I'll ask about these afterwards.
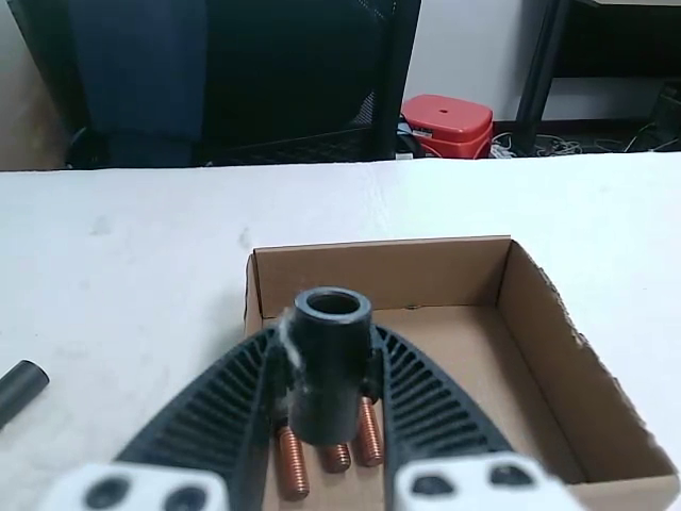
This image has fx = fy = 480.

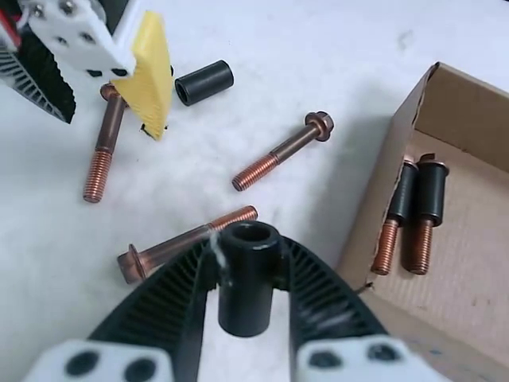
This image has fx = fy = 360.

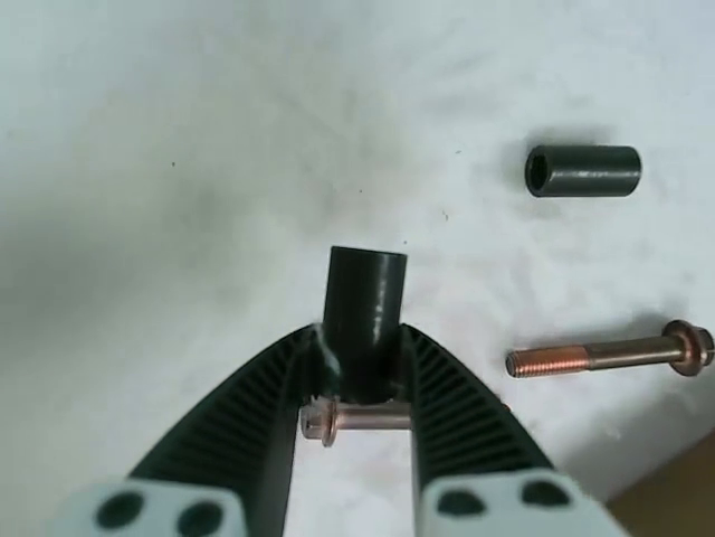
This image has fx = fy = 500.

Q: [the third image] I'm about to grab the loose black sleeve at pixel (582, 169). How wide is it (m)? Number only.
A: 0.016
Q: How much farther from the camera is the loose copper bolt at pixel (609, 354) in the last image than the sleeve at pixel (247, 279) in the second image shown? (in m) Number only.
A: 0.057
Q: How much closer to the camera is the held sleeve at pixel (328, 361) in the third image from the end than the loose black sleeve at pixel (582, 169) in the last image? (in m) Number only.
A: 0.048
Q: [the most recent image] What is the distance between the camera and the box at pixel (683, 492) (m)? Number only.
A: 0.178
